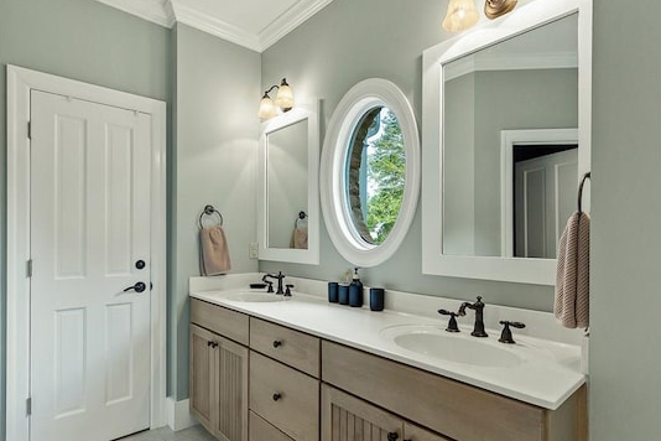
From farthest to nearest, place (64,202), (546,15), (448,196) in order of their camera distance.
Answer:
(64,202), (448,196), (546,15)

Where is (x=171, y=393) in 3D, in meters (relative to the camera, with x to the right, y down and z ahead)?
(-1.06, 1.15, 2.36)

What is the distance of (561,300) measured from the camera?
1.10 meters

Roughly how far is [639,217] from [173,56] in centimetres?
259

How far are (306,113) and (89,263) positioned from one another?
1616 millimetres

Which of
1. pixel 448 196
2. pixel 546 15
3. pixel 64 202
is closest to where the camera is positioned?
pixel 546 15

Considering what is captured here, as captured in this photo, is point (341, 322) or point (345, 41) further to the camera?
point (345, 41)

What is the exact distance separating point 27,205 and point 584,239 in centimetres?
249

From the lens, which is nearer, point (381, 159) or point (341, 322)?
point (341, 322)

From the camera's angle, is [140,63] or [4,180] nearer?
[4,180]

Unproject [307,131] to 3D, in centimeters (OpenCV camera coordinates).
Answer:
(-15, -58, 241)

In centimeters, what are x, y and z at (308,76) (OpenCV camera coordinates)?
(-15, -94, 243)

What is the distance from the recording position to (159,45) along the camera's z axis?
2.45 metres

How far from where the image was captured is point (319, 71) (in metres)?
2.35

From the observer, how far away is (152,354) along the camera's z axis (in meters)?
2.32

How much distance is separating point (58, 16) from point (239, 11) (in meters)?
1.07

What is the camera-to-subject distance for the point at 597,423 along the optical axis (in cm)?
95

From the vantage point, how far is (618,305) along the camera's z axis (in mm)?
949

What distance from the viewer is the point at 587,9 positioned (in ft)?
4.31

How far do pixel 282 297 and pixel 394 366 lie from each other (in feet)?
4.04

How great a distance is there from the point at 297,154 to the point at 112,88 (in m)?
1.22

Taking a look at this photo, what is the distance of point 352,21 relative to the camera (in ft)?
7.08

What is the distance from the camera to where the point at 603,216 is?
98cm
